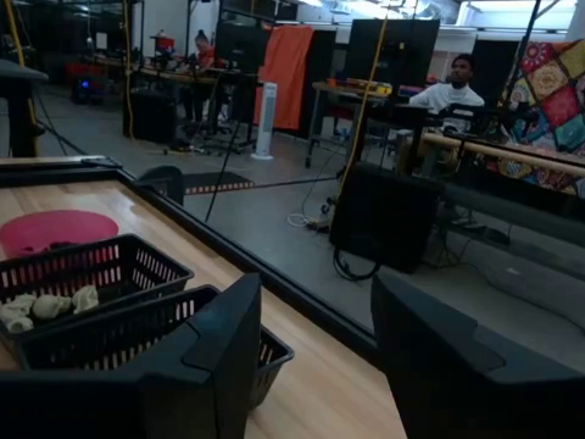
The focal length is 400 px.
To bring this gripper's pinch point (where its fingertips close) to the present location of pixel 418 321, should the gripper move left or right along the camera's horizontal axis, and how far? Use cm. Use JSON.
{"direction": "right", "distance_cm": 1.8}

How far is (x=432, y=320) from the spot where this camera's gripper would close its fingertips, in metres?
0.039

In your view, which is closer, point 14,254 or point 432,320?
point 432,320

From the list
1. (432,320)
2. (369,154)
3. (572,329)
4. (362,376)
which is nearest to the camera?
(432,320)

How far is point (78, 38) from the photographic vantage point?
5.105 metres

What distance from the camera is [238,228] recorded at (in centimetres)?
273.6

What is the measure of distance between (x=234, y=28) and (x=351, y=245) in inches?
129.92

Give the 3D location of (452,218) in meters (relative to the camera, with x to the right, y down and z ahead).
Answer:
(1.107, -0.003, 2.778)

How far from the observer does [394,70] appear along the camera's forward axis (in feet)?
8.874

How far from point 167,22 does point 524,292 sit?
16.315 ft

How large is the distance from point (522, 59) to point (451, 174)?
1.498 meters

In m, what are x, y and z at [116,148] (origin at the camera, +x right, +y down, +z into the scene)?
(-1.822, -0.736, 4.014)

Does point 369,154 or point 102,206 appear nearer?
point 102,206

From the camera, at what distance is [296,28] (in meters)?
4.962

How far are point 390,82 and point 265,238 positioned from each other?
4.499 ft

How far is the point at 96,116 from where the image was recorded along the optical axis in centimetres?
523.7

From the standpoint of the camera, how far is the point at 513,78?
3430 millimetres

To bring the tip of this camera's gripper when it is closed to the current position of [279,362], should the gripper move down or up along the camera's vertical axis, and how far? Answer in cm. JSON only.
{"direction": "down", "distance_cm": 8.5}

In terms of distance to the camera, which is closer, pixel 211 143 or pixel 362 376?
pixel 362 376

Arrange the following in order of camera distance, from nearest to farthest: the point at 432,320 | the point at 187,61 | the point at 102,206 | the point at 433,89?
the point at 432,320
the point at 102,206
the point at 433,89
the point at 187,61

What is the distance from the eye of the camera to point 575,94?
141.77 inches

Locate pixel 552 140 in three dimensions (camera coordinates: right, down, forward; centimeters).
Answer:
(241.7, -73.0, 374.9)

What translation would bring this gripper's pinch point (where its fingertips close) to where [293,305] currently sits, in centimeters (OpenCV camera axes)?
(-0.6, 7.7, 33.3)

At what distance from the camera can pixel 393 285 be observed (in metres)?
0.095

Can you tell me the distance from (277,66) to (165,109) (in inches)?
62.17

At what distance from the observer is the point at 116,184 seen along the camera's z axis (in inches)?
28.80
